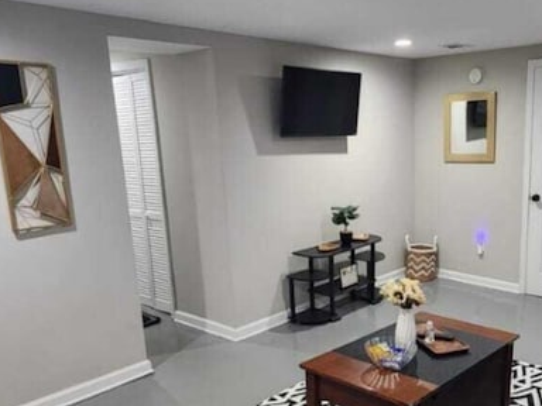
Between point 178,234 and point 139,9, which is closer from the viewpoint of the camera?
point 139,9

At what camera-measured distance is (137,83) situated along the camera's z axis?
14.6ft

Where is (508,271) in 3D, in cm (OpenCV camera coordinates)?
(235, 67, 482)

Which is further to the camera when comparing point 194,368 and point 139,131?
point 139,131

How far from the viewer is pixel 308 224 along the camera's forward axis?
4.49 m

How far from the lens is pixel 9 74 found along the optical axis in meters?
2.90

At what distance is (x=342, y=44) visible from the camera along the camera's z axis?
435 cm

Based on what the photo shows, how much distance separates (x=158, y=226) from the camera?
15.1 ft

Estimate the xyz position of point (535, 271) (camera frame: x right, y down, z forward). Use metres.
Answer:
(2.52, 0.65, 4.62)

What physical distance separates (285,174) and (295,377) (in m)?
1.69

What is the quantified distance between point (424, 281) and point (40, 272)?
12.0 ft

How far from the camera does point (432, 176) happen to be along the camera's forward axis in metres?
5.34

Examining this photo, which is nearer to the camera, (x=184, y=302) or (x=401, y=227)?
(x=184, y=302)

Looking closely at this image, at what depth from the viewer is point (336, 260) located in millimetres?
4786

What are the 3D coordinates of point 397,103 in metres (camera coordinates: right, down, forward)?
(1.31, -1.02, 5.23)

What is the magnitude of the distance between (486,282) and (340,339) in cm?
202

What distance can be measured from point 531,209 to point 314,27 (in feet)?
8.72

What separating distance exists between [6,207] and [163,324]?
6.26 feet

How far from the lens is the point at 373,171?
5031 millimetres

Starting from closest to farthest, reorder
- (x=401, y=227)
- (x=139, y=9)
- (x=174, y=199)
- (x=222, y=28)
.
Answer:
(x=139, y=9), (x=222, y=28), (x=174, y=199), (x=401, y=227)

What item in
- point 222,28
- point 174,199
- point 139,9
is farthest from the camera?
point 174,199

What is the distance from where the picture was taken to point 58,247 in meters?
3.14

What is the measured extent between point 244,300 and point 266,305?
23 cm
